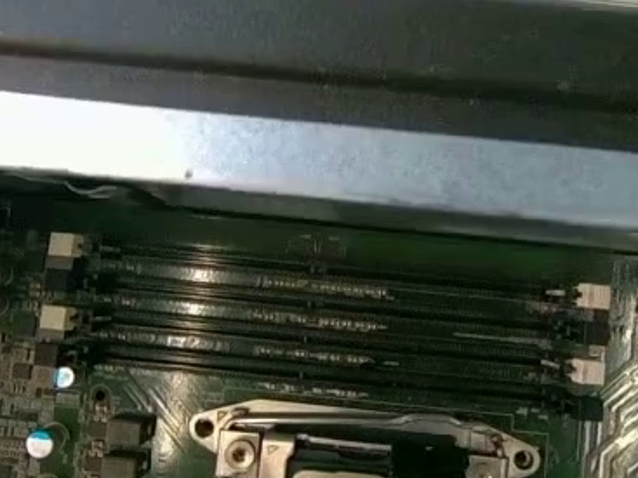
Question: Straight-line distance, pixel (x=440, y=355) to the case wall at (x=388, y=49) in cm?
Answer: 15.5

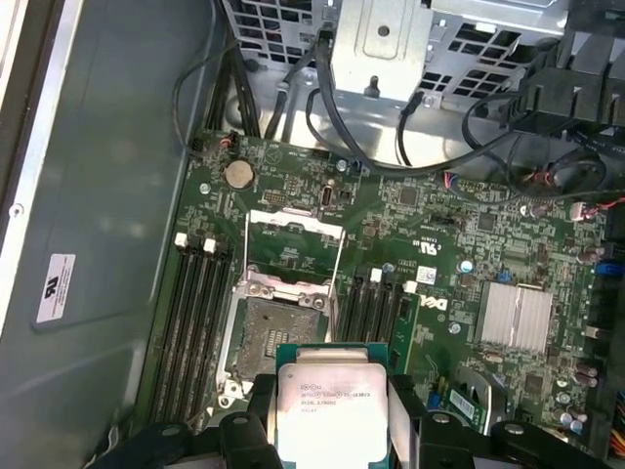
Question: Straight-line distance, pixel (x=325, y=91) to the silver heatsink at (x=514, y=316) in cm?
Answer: 19.2

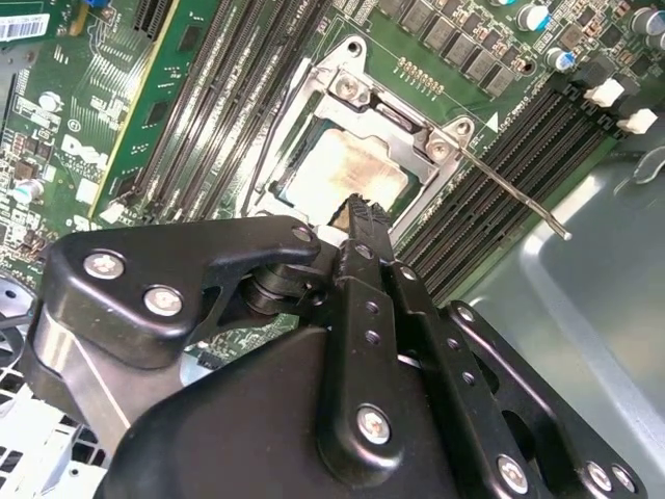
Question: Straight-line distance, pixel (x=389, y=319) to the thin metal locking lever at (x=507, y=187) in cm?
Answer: 12.1

